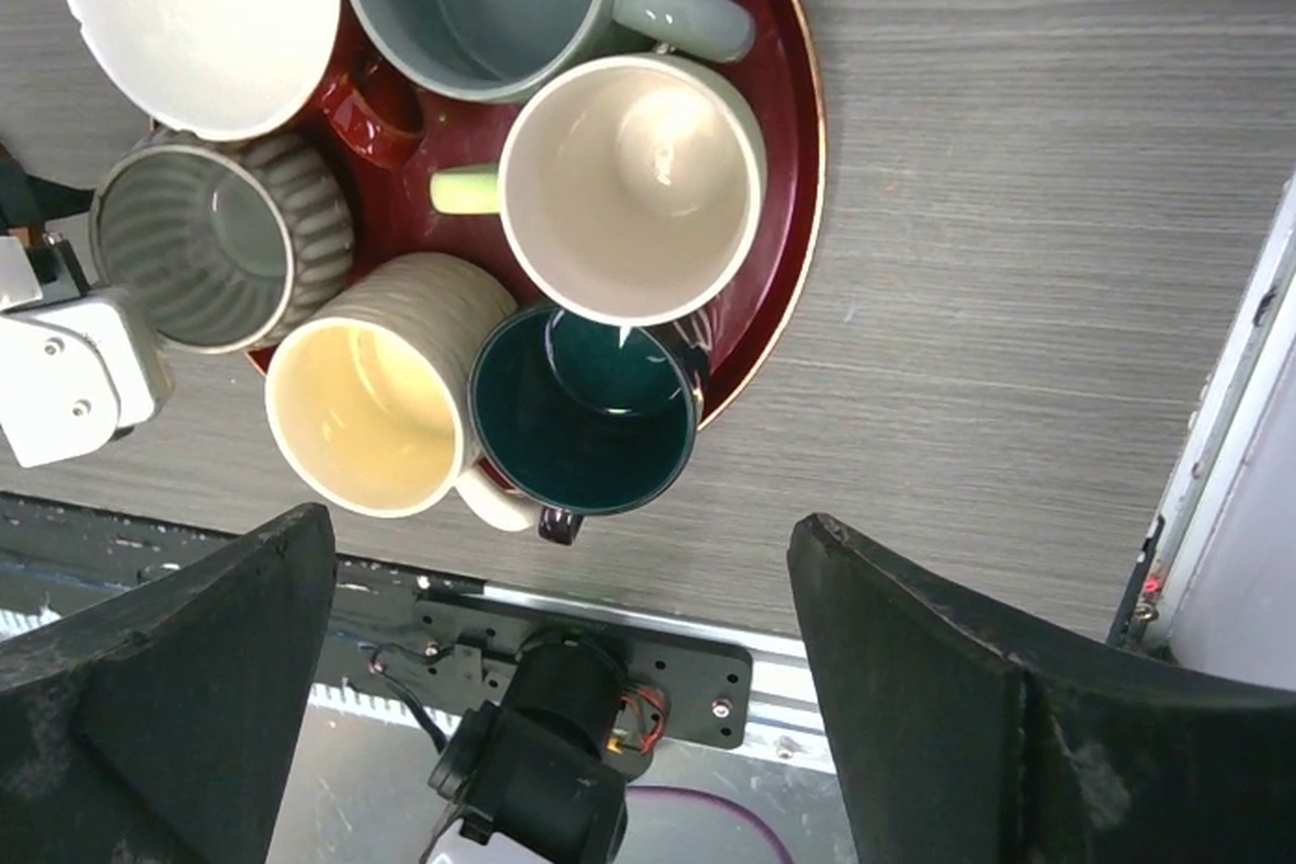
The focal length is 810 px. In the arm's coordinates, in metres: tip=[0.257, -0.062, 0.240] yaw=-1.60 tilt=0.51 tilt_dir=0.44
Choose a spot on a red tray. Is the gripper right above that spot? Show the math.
Red tray: at (775, 77)
Spot straight below the gripper: (661, 331)
Offset right in the picture ~ 0.027 m
Offset up in the picture ~ 0.075 m
Picture right, in the arm's axes = (cos(yaw), sin(yaw)) = (cos(-1.60), sin(-1.60)) = (-0.029, -1.000)
Picture up, in the arm's axes = (-sin(yaw), cos(yaw)) = (1.000, -0.029)
Move = offset right * picture right + offset up * picture up = 0.027 * (-0.029, -1.000) + 0.075 * (1.000, -0.029) = (0.074, -0.029) m
Target = tip + move = (0.257, -0.062) + (0.074, -0.029) = (0.331, -0.091) m
Distance to move = sqrt(0.074**2 + (-0.029)**2) = 0.079 m
Lined up (within 0.02 m)? 0.079 >= 0.02, so no
